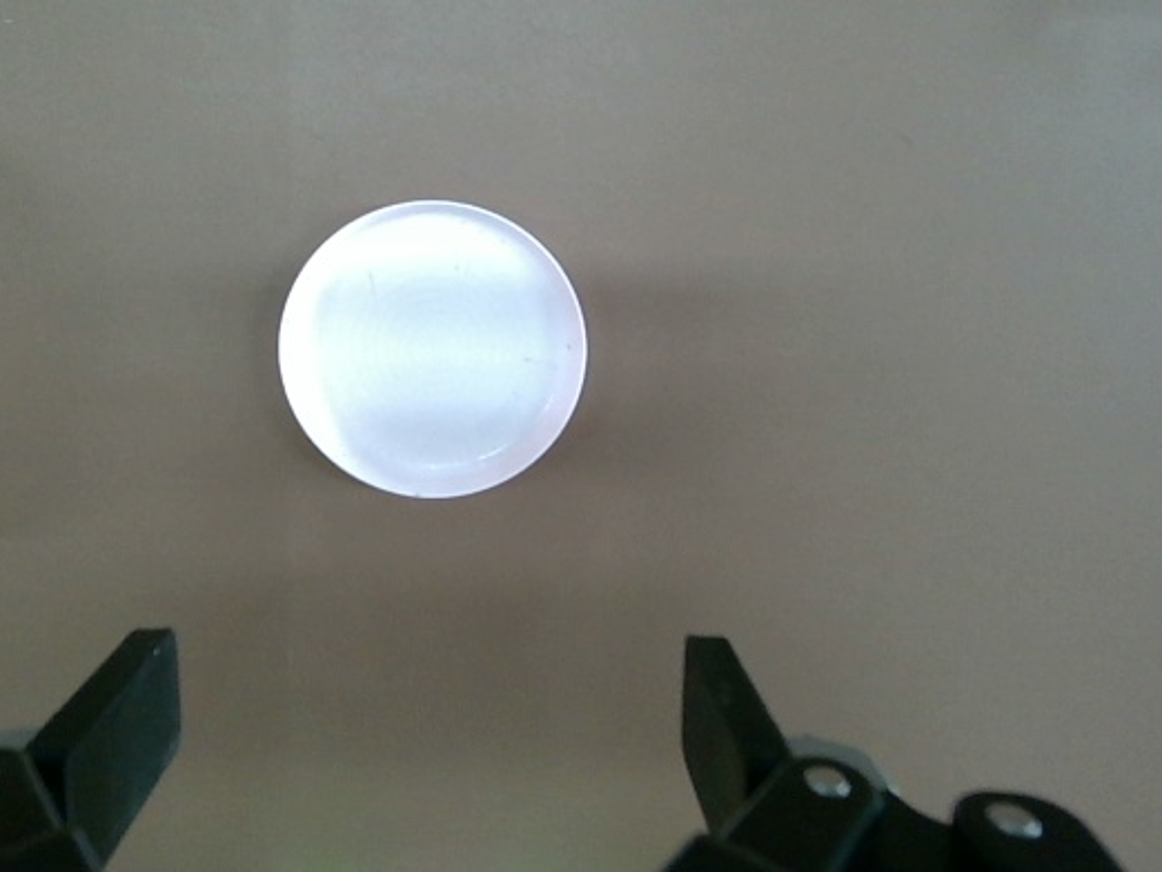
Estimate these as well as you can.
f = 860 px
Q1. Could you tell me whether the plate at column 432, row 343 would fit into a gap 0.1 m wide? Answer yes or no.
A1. no

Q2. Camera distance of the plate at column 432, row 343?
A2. Estimated at 53.5 cm.

